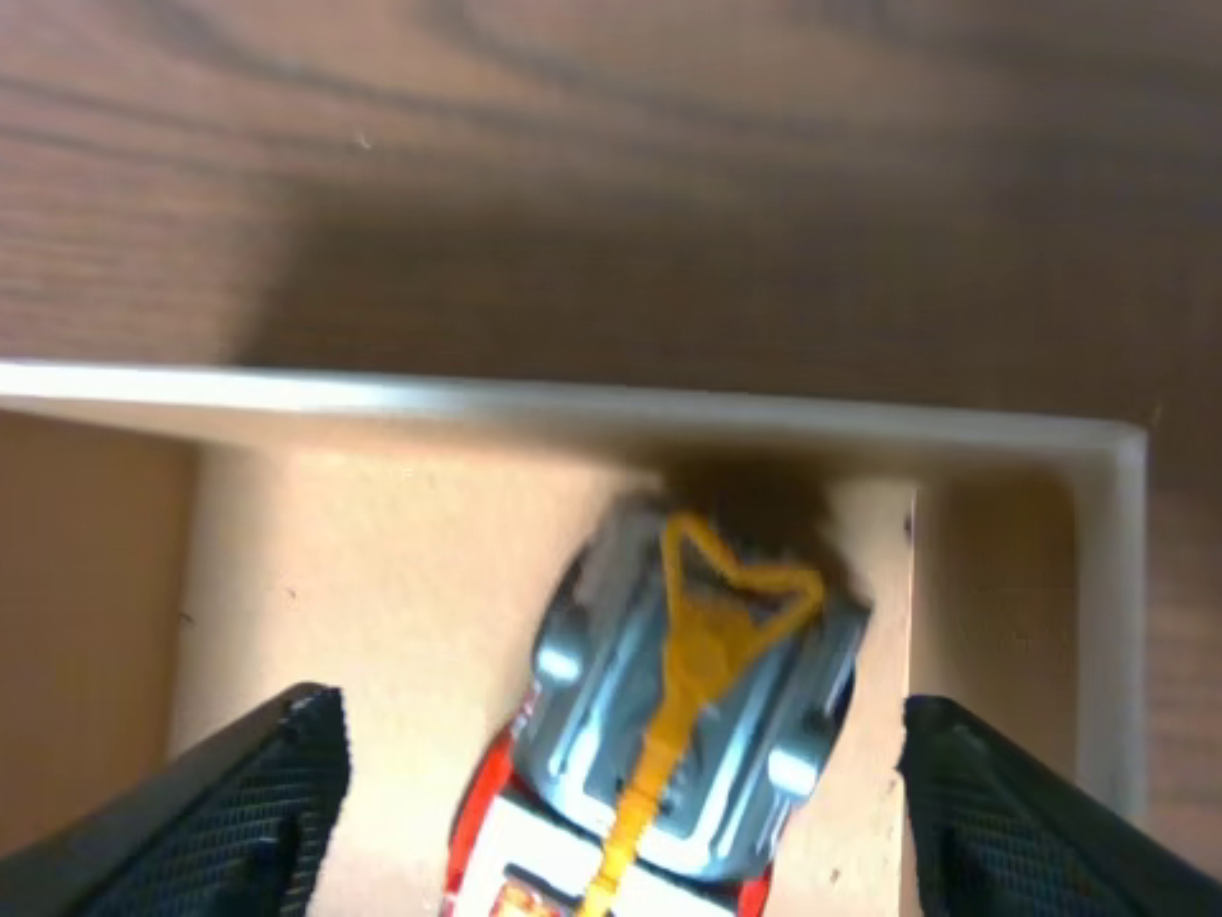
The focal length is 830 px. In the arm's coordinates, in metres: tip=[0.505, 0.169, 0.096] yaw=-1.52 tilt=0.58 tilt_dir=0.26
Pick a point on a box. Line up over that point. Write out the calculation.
Box: at (131, 543)
Where the gripper would land: (640, 721)
Error right in the image ~ -0.126 m
Error up in the image ~ 0.025 m
Image right, in the arm's axes = (cos(yaw), sin(yaw)) = (cos(-1.52), sin(-1.52)) = (0.051, -0.999)
Image up, in the arm's axes = (-sin(yaw), cos(yaw)) = (0.999, 0.051)
Move = error right * image right + error up * image up = -0.126 * (0.051, -0.999) + 0.025 * (0.999, 0.051) = (0.019, 0.127) m
New position = tip + move = (0.505, 0.169) + (0.019, 0.127) = (0.524, 0.296) m
Distance to move = sqrt(0.019**2 + 0.127**2) = 0.128 m
Lined up to begin with (within 0.02 m)? 0.128 >= 0.02, so no
